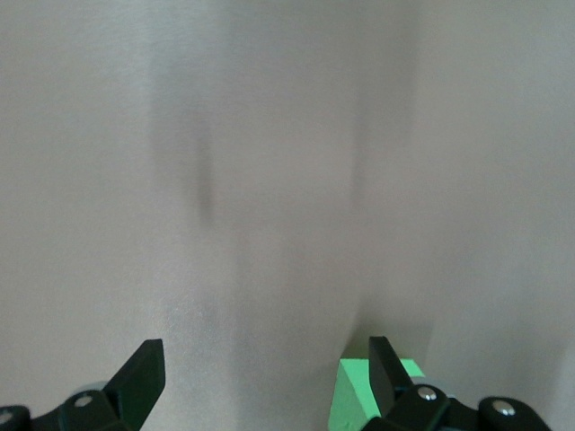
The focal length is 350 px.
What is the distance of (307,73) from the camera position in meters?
0.208

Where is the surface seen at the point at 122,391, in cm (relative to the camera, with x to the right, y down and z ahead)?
(-5.5, 5.8, 11.3)

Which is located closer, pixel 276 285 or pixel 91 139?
pixel 91 139

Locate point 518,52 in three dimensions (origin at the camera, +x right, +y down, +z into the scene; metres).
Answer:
(0.150, -0.108, 0.225)

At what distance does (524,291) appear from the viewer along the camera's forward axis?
26.6 centimetres

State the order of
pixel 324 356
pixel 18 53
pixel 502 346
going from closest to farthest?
pixel 18 53 < pixel 324 356 < pixel 502 346

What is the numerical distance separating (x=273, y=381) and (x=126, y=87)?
0.215 metres

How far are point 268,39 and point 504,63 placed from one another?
15.5 cm

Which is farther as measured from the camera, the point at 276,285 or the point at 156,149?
the point at 276,285

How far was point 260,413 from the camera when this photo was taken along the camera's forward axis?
25.3 centimetres

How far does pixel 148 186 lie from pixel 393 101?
16.1cm

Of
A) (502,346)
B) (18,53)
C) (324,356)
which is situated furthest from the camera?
(502,346)

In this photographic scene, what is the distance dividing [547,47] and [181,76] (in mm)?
236

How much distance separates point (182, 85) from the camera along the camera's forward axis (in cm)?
19.9

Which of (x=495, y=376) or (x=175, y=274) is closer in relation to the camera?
(x=175, y=274)

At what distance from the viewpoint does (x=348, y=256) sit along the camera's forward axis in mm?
237

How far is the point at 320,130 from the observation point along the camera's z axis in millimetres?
216

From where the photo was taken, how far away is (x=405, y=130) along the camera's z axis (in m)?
0.225

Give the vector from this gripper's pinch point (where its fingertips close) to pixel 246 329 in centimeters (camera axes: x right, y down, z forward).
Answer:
(-1.9, 1.8, 7.4)

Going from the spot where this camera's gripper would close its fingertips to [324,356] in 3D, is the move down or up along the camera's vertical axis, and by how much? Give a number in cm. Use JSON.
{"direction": "down", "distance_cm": 4.2}

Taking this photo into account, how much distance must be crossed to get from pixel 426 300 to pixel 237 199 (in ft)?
0.510

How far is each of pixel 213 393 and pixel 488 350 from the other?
0.214m

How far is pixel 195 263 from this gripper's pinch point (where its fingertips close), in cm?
8.2

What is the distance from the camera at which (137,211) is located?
0.688 ft

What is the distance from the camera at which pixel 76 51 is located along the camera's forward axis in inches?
7.38

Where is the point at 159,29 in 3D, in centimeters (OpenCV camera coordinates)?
(-7.2, -10.4, 19.1)

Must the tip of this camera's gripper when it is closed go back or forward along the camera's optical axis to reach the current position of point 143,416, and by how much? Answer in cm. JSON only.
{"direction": "back", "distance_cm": 3.7}
